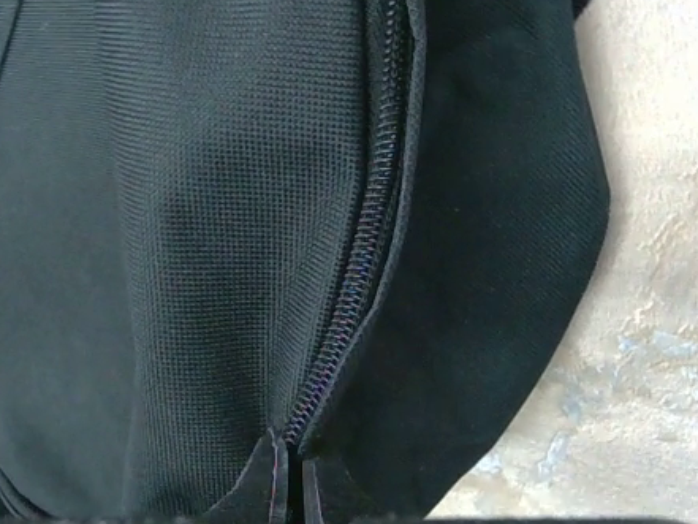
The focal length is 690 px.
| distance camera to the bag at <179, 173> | 14.1 cm. |
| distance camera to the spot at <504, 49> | 15.9 cm. |
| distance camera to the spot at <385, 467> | 17.3 cm. |
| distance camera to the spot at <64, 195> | 22.6 cm. |
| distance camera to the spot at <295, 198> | 13.7 cm. |
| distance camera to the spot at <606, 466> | 20.4 cm. |
